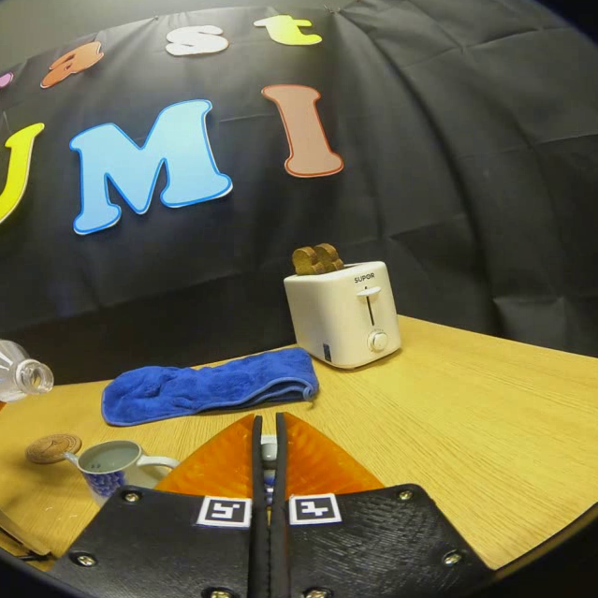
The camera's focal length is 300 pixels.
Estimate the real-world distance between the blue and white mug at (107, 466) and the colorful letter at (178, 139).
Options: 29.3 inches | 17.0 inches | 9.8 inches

29.3 inches

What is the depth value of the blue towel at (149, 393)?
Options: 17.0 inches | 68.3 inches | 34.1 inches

17.0 inches

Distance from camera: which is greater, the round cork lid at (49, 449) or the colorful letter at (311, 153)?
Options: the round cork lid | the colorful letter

the colorful letter

